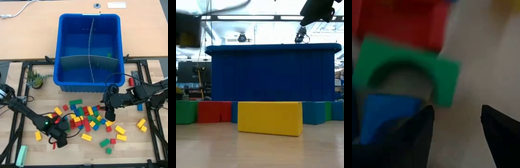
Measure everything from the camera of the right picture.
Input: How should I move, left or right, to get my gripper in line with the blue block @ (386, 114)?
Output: Left, judging by the image.
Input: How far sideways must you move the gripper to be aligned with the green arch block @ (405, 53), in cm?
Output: About 3.4 cm left.
